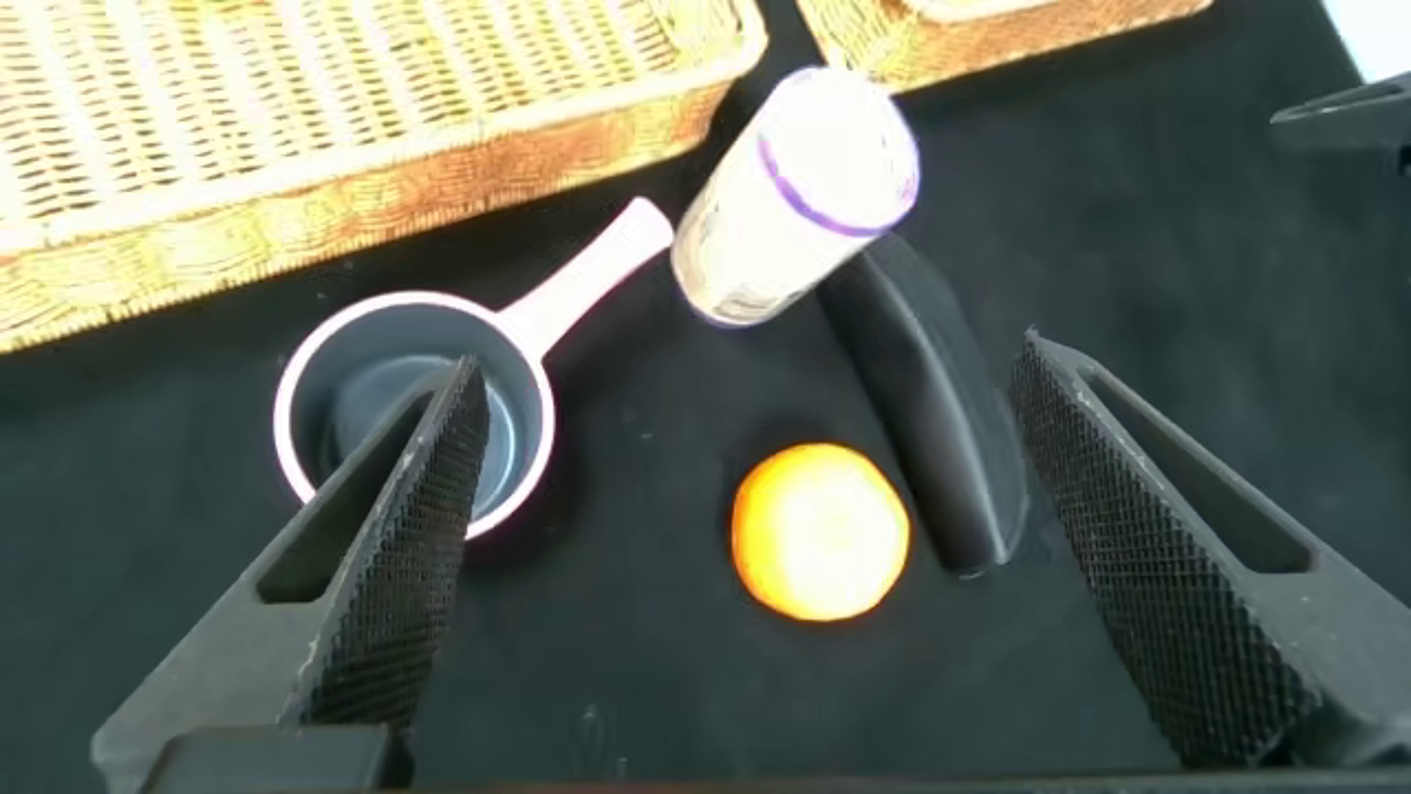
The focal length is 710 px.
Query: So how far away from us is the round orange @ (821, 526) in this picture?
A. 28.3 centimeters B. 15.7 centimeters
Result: A
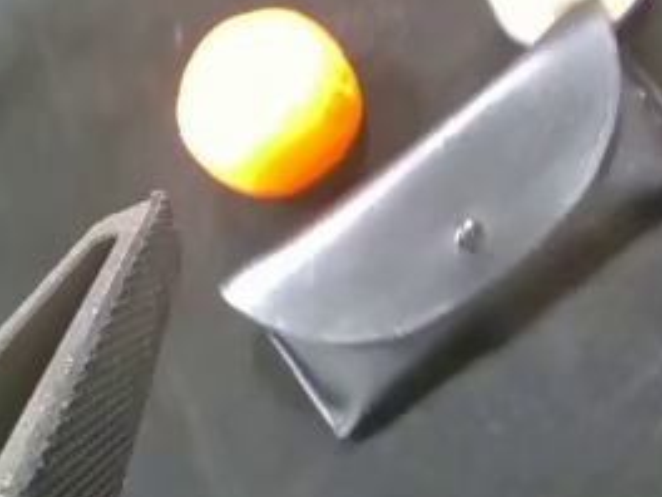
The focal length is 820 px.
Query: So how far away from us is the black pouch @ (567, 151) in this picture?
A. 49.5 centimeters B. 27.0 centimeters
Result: B
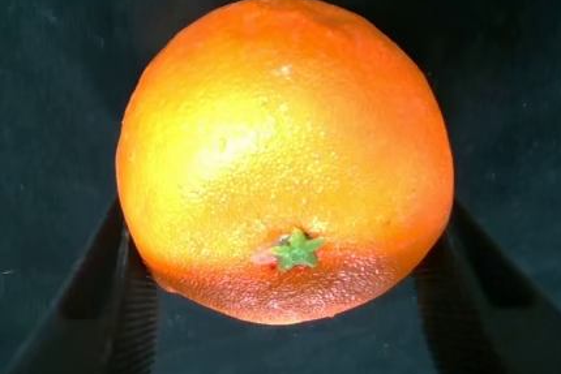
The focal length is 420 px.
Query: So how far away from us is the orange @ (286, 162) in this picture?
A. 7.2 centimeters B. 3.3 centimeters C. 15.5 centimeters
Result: A
